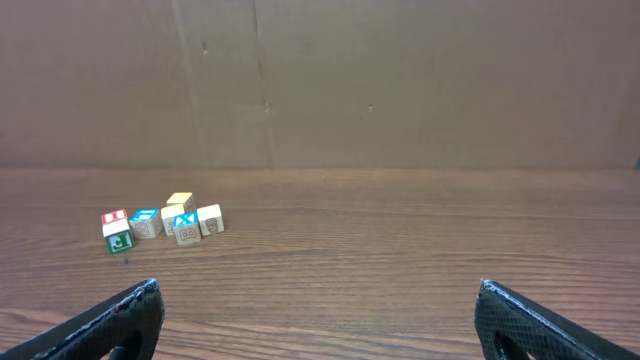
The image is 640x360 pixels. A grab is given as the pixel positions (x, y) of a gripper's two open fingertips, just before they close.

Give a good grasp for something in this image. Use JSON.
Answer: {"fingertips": [[163, 238], [225, 216]]}

